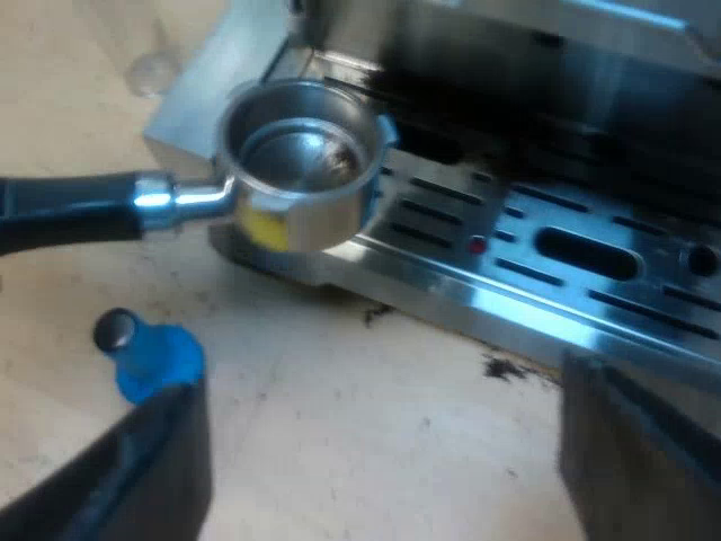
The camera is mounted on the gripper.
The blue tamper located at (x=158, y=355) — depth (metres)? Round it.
~0.38m
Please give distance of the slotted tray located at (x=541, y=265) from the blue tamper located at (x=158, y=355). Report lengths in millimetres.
~214mm
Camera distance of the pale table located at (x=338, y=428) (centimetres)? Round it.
~39cm
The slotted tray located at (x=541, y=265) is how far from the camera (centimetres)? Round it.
~37cm
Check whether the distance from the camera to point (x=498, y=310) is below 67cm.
Yep
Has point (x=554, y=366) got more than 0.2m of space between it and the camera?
Yep
